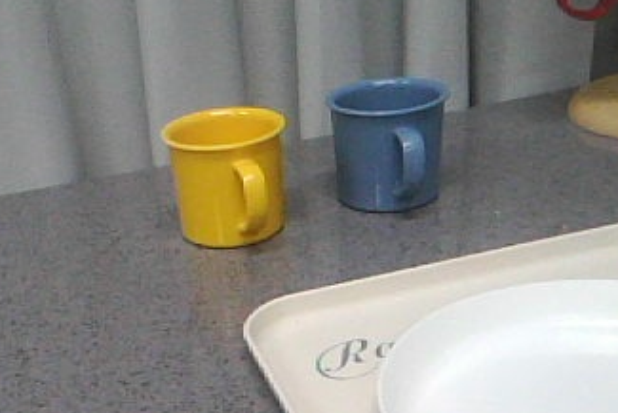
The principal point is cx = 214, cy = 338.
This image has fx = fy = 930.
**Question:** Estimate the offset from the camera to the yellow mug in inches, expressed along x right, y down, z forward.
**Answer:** 0.3, -4.1, 22.0

